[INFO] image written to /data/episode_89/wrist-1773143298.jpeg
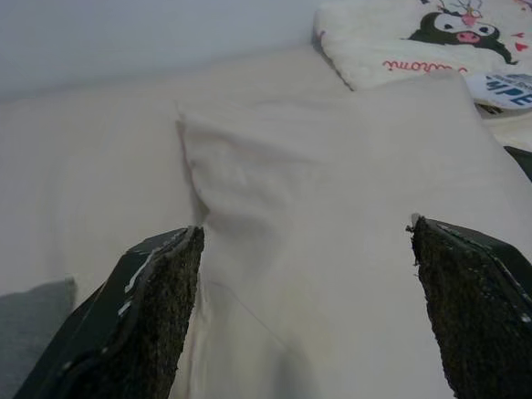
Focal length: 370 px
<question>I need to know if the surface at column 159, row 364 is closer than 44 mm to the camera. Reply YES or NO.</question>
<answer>NO</answer>
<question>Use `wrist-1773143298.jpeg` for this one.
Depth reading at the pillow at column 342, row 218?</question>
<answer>roughly 272 mm</answer>
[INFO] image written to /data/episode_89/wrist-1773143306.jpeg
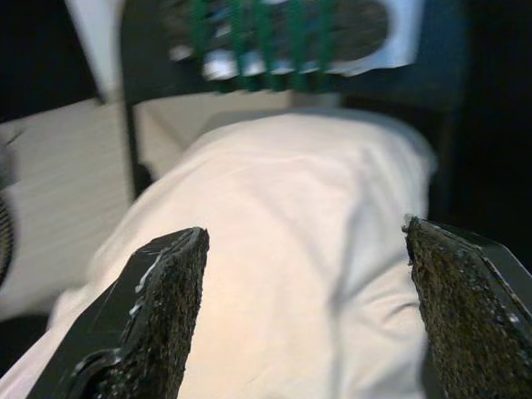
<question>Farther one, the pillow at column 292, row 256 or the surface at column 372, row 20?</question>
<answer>the surface at column 372, row 20</answer>
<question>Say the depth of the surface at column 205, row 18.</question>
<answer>roughly 401 mm</answer>
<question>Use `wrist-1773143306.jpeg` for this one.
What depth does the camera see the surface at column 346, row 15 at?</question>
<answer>roughly 378 mm</answer>
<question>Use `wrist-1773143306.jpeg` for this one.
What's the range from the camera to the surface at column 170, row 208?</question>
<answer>roughly 339 mm</answer>
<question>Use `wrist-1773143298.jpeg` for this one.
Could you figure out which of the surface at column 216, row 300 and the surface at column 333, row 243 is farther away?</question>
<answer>the surface at column 216, row 300</answer>
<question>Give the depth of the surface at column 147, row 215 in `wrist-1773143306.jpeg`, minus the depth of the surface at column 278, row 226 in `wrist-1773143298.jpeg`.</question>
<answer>61 mm</answer>
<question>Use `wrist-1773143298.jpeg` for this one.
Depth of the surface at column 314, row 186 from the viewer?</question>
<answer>roughly 300 mm</answer>
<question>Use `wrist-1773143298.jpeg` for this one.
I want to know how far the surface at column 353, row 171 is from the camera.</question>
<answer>roughly 304 mm</answer>
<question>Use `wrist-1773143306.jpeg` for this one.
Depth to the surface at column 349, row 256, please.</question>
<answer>roughly 302 mm</answer>
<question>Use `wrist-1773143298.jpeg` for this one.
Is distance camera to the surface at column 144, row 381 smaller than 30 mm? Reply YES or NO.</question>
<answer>NO</answer>
